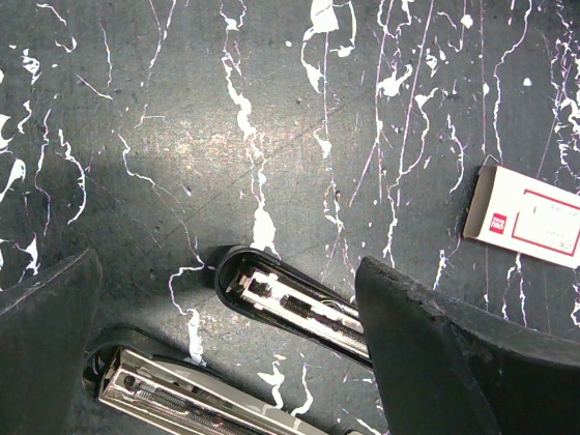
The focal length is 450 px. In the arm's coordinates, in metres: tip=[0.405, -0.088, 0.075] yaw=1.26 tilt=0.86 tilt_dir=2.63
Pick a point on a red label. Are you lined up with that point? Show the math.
Red label: pixel (496, 226)
Where the gripper would land if lowered vertically: (196, 244)
Gap right in the picture ≈ 0.153 m
Gap up in the picture ≈ 0.007 m
Picture right, in the arm's axes = (cos(yaw), sin(yaw)) = (cos(1.26), sin(1.26)) = (0.306, 0.952)
Picture up, in the arm's axes = (-sin(yaw), cos(yaw)) = (-0.952, 0.306)
Move = gap right × picture right + gap up × picture up = 0.153 × (0.306, 0.952) + 0.007 × (-0.952, 0.306) = (0.040, 0.148) m
Goal = tip + move = (0.405, -0.088) + (0.040, 0.148) = (0.445, 0.060) m
Length of the move = √(0.040² + 0.148²) = 0.153 m
Lined up (within 0.02 m)? 0.153 ≥ 0.02, so no
